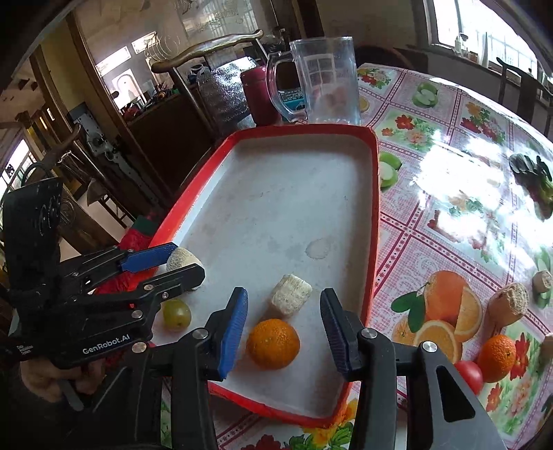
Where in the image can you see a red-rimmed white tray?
(374, 193)

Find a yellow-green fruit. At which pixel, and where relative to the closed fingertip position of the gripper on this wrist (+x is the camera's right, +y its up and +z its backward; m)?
(177, 314), offset (-0.085, -0.025, -0.020)

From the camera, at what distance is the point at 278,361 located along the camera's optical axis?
11.3cm

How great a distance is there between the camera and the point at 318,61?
0.189 meters

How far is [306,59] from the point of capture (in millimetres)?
191

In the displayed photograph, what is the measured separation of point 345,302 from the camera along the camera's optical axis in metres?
0.147

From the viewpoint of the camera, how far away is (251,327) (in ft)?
0.501

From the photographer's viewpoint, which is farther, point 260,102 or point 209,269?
point 260,102

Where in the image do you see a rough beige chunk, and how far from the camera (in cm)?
(181, 258), 16.8 cm

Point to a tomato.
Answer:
(470, 375)

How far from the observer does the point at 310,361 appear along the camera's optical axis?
0.423ft

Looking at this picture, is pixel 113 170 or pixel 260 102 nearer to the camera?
pixel 260 102

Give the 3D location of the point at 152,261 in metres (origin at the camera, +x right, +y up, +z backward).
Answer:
(-0.121, -0.021, -0.172)

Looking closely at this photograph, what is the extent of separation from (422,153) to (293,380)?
291mm

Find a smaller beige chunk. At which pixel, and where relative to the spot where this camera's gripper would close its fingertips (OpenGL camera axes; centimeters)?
(290, 299), offset (0.4, -0.4, -0.8)

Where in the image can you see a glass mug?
(325, 81)

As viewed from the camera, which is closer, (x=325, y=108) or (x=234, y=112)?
(x=325, y=108)

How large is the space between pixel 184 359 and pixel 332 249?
0.142m

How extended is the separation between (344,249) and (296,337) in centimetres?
8.4

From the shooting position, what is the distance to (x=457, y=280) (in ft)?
0.428

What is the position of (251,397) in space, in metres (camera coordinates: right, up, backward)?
(-0.022, -0.114, -0.120)

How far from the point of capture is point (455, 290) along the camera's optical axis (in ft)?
0.416
